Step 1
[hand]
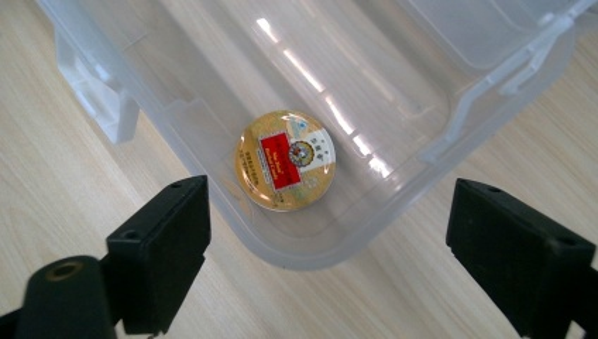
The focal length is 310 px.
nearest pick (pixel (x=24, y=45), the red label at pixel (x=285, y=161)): the red label at pixel (x=285, y=161)
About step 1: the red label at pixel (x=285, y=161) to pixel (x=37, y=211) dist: 19 cm
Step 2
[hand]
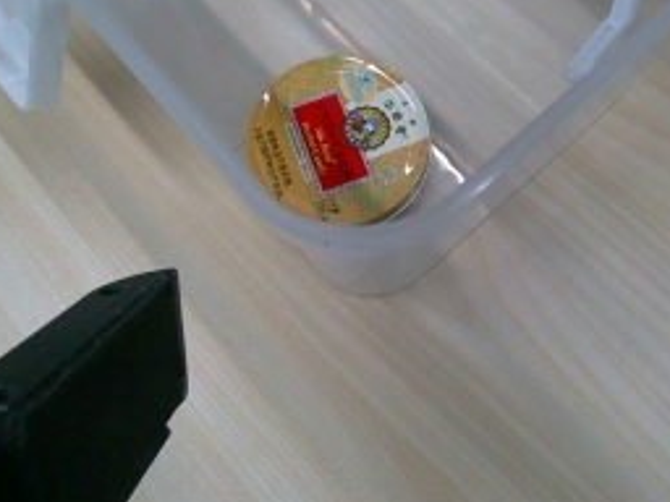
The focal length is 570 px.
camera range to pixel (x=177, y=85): 26 cm
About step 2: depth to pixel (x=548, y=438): 21 cm
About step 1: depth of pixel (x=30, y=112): 24 cm
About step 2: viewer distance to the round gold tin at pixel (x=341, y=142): 21 cm
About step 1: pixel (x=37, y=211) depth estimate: 23 cm
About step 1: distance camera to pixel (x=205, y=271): 22 cm
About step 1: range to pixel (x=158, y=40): 25 cm
